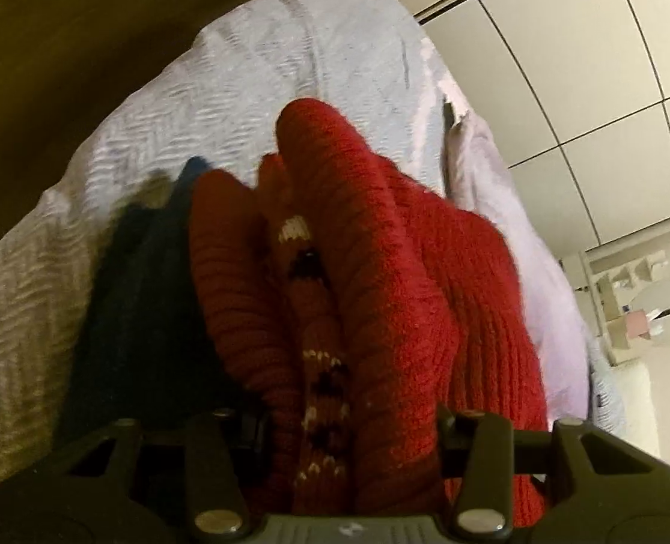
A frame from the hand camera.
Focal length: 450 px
In camera coordinates, the grey herringbone-weave bedspread at x=263, y=76 has a depth of 34.2 cm.
From the camera's viewpoint, the closer of pixel x=118, y=129 and pixel x=525, y=188 is pixel x=118, y=129.
Pixel x=639, y=81 has a depth from the camera of 157.6 cm.
A string stretched from the grey herringbone-weave bedspread at x=263, y=76 to pixel x=519, y=118 would measure 183.7 cm.
